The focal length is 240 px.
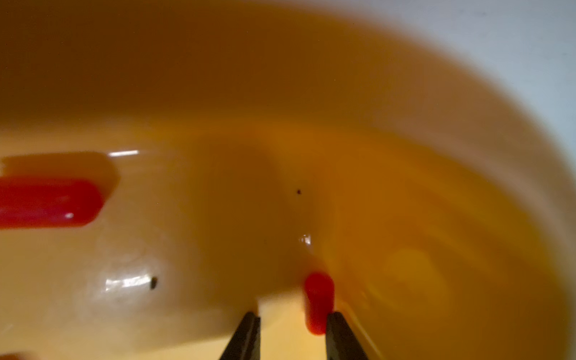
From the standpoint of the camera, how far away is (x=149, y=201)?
3.04 inches

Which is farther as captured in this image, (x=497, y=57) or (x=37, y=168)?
(x=497, y=57)

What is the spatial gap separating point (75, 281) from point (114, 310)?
0.049ft

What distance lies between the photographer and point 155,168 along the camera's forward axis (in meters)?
0.08

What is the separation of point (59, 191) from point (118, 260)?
1.00 inches

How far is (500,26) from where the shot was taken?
0.09 metres

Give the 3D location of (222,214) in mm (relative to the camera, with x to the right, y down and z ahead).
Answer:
(-23, 11, 83)

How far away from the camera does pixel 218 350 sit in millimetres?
96

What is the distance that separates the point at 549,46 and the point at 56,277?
0.19 metres

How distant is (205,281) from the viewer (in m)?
0.09

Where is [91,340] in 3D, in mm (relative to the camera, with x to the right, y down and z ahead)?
(-68, 52, 83)

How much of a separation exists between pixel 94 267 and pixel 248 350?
5.6cm

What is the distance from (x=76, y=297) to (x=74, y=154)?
44mm

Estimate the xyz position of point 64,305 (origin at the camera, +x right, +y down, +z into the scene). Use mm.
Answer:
(-73, 39, 79)

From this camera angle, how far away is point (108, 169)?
0.241 feet

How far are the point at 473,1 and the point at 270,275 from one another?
114mm

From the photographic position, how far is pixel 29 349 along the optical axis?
0.261 ft

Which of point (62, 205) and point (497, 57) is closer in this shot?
point (62, 205)

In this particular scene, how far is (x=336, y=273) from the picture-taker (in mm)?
99

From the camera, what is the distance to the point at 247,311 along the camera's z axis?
0.09m

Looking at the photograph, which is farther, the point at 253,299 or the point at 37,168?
the point at 253,299
